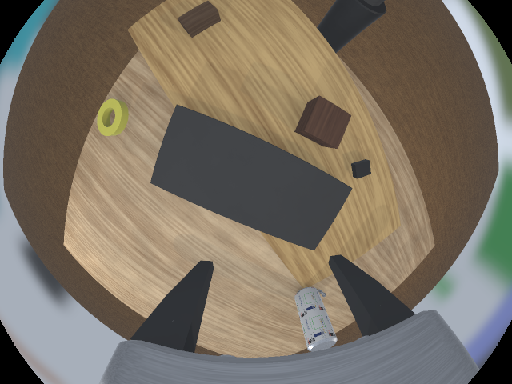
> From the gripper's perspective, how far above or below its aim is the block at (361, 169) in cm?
About 3.4 centimeters up.
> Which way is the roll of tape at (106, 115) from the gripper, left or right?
Left.
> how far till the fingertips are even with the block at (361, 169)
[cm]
About 15.8 centimeters, forward only.
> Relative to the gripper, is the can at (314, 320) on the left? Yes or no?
no
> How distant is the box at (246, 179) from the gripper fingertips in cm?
roughly 12.6 centimeters
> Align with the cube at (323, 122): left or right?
Going by the photo, right.
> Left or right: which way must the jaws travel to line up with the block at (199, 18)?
left
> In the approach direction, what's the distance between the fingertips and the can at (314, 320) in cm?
Approx. 8.6 centimeters.
